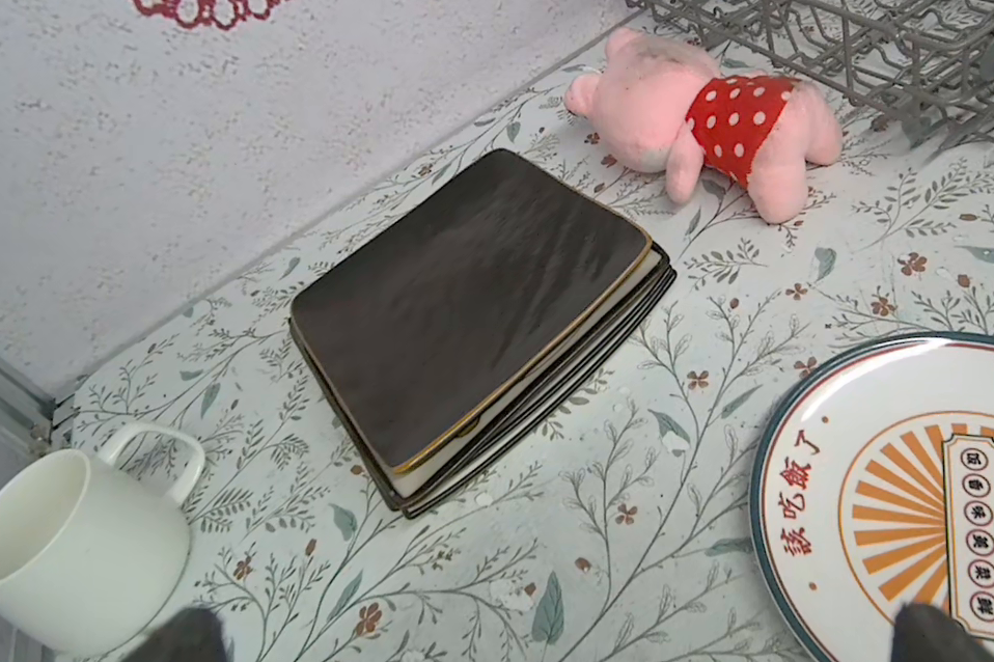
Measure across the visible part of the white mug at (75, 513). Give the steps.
Actual size: about 11.4 cm
Edge pixels: (15, 475), (178, 579)
Apparent size = sqrt((178 - 15)^2 + (579 - 475)^2) = 193 px
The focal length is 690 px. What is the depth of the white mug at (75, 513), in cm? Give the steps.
Depth = focal length * actual size / apparent size = 690 * 11.4 / 193 = 40.8 cm
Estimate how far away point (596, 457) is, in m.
0.406
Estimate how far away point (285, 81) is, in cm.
66.3
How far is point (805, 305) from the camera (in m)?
0.428
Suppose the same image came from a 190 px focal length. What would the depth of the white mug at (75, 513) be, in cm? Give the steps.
Depth = focal length * actual size / apparent size = 190 * 11.4 / 193 = 11.2 cm
